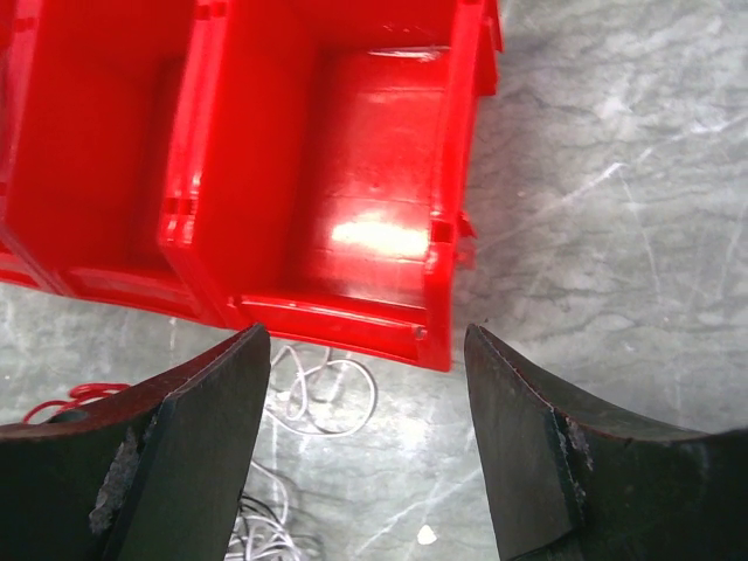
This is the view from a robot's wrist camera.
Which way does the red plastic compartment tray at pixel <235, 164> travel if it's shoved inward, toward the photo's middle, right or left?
right
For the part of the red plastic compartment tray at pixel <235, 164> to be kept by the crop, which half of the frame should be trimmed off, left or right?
right
